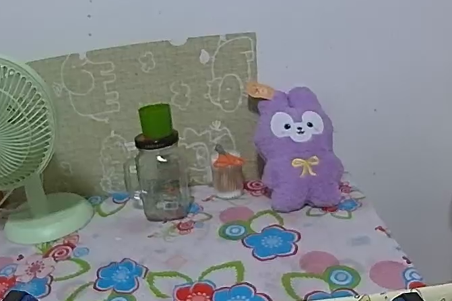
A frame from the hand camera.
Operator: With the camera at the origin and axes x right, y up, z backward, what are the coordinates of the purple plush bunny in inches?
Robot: (5.2, 2.6, -26.8)
